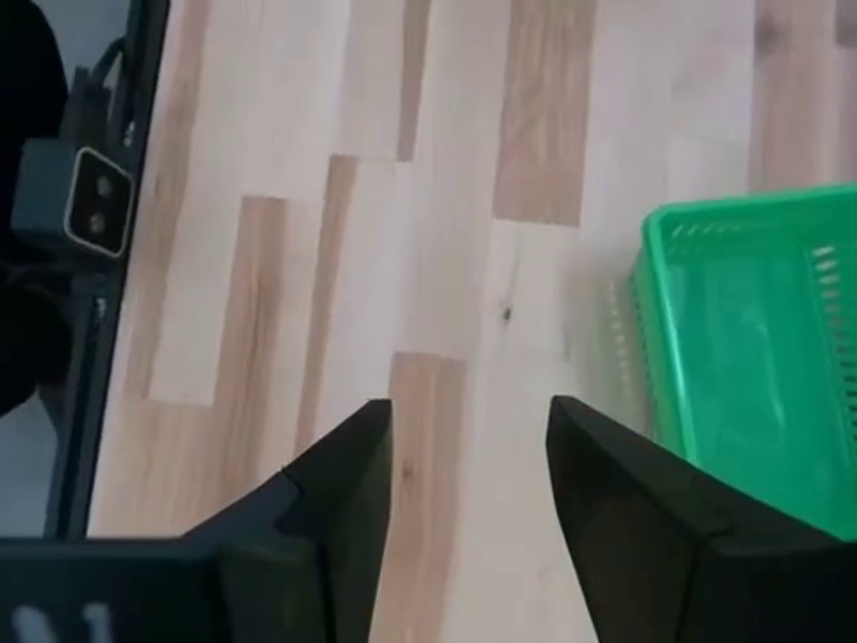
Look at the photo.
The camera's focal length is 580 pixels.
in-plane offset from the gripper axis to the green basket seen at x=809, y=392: 0.191 m to the right; 0.079 m down.
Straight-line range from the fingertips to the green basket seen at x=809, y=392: 0.264 m.
